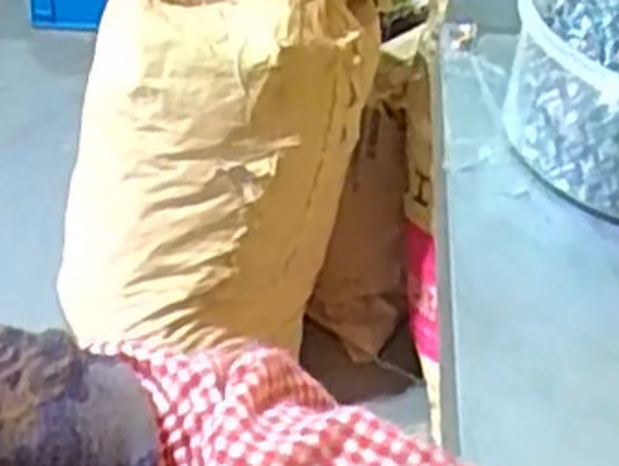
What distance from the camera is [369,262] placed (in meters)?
1.68

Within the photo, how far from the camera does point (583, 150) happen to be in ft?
1.57

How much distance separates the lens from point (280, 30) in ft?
4.03

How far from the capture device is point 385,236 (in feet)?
5.48

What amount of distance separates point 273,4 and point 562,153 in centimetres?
78.3

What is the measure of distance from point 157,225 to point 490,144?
809 mm

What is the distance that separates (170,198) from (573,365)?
0.89 metres

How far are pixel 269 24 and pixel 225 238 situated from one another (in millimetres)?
252

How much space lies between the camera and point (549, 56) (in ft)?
1.64

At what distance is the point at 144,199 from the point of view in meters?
1.29

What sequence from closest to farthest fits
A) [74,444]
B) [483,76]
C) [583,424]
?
[74,444]
[583,424]
[483,76]

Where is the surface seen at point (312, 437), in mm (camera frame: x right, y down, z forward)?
(1, 49, 271)

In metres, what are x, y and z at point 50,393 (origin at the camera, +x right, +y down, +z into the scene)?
(-0.058, 0.036, 0.251)

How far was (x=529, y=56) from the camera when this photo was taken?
0.51 meters

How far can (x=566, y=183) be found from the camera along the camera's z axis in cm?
49.5

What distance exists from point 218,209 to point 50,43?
1048mm

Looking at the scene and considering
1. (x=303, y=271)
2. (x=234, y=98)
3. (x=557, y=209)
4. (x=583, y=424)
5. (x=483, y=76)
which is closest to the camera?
(x=583, y=424)

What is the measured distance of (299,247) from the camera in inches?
53.59

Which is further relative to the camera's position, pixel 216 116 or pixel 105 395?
pixel 216 116

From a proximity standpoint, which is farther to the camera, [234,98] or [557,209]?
[234,98]

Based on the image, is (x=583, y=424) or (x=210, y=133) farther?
(x=210, y=133)

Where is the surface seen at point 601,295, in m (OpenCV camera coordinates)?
(0.116, 0.025, 0.448)

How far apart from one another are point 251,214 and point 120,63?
22.4 centimetres
